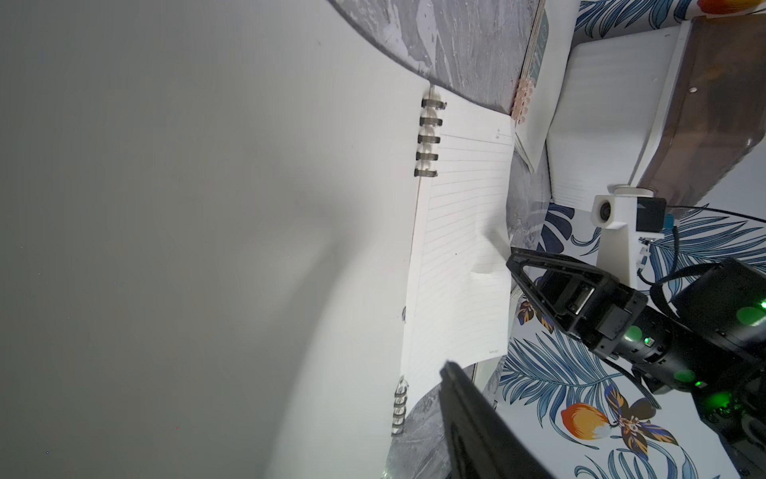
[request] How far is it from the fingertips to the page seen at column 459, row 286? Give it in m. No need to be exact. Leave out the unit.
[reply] 0.20
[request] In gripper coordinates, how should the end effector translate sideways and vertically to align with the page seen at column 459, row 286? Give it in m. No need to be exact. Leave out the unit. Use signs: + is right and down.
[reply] 0.09, 0.09
